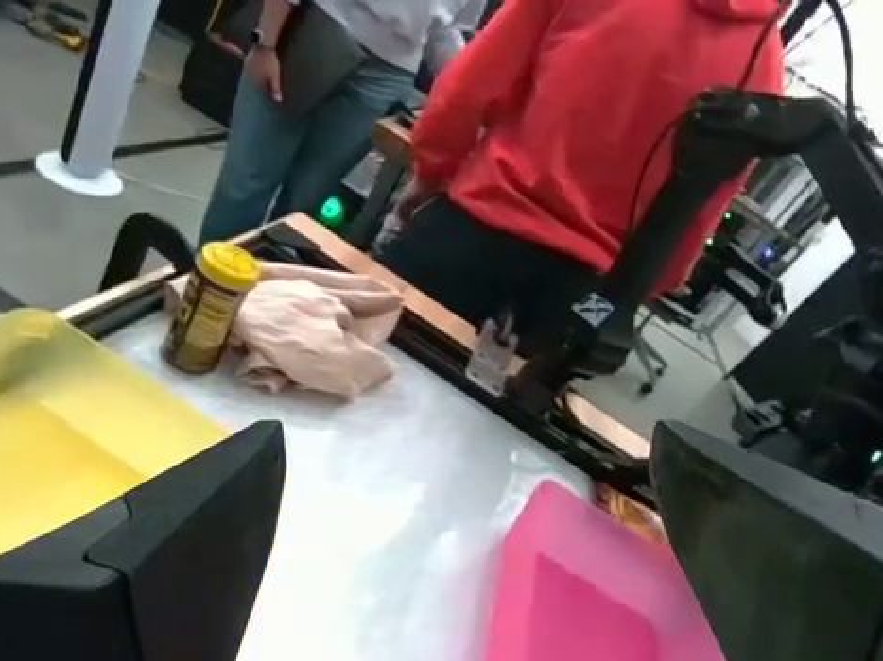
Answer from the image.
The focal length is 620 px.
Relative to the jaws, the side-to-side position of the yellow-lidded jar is 16.2 cm left.
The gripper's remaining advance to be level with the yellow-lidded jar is 36.2 cm.
